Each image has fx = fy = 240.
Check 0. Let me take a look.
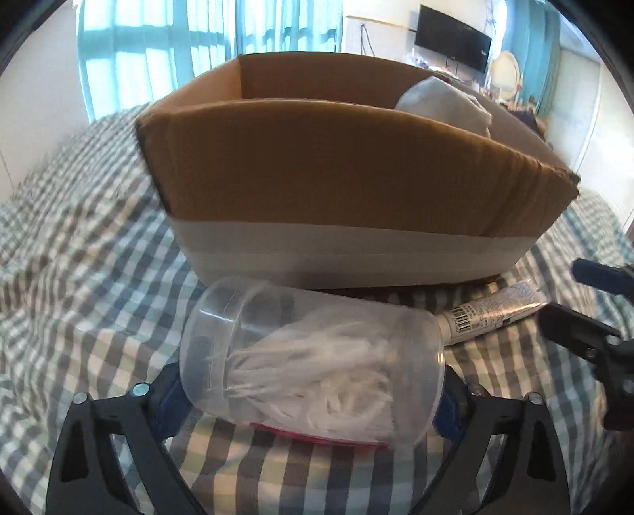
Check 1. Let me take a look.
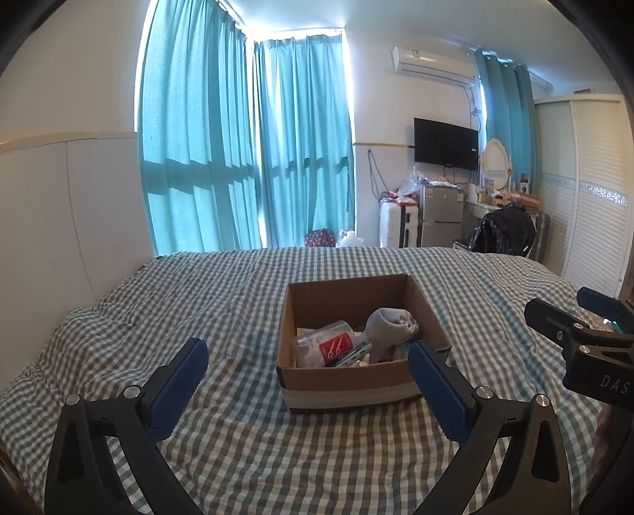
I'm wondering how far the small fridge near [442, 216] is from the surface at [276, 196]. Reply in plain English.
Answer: The surface at [276, 196] and the small fridge near [442, 216] sit about 62.1 inches from each other.
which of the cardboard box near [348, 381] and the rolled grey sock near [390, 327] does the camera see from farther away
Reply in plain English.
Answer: As for the cardboard box near [348, 381] and the rolled grey sock near [390, 327], the farther away is the rolled grey sock.
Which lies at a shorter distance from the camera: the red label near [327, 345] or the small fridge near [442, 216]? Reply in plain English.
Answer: Depth-wise, of the red label near [327, 345] and the small fridge near [442, 216], the nearer is the red label.
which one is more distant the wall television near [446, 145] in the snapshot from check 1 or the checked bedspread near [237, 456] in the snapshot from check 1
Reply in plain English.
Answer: Between the wall television near [446, 145] in the snapshot from check 1 and the checked bedspread near [237, 456] in the snapshot from check 1, the one lying at greater depth is the wall television.
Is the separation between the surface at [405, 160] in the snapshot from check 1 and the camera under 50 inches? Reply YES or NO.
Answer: NO.
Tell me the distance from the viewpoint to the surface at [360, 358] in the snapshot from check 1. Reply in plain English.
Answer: The depth of the surface at [360, 358] in the snapshot from check 1 is 12.3 inches.
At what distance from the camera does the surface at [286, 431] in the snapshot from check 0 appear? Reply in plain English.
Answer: Measured from the camera, the surface at [286, 431] in the snapshot from check 0 is 2.9 inches away.
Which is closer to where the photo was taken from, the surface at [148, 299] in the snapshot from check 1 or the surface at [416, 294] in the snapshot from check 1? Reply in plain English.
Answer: Of the surface at [148, 299] in the snapshot from check 1 and the surface at [416, 294] in the snapshot from check 1, the lower depth value goes to the surface at [416, 294] in the snapshot from check 1.
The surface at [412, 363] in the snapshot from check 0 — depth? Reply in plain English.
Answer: The depth of the surface at [412, 363] in the snapshot from check 0 is 2.8 inches.
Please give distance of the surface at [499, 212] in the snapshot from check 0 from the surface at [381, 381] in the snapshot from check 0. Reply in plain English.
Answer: The real-world distance between the surface at [499, 212] in the snapshot from check 0 and the surface at [381, 381] in the snapshot from check 0 is approximately 3.4 inches.
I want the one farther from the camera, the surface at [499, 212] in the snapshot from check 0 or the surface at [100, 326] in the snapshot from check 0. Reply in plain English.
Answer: Seen from the camera, of the surface at [499, 212] in the snapshot from check 0 and the surface at [100, 326] in the snapshot from check 0 the further one is the surface at [100, 326] in the snapshot from check 0.
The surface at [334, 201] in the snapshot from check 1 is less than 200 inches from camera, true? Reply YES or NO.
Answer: YES.
